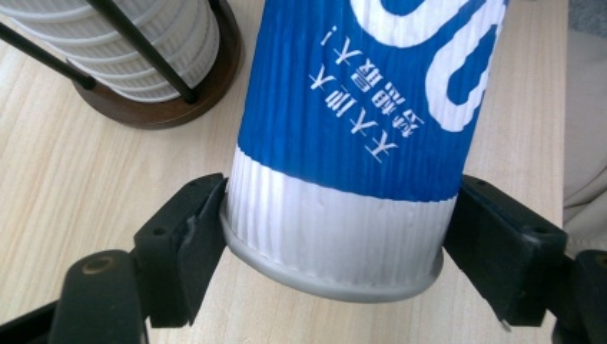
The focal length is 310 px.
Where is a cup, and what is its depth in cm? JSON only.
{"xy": [370, 73], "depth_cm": 5.4}
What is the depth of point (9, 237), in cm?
18.2
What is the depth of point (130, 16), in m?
0.120
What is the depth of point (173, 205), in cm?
7.6
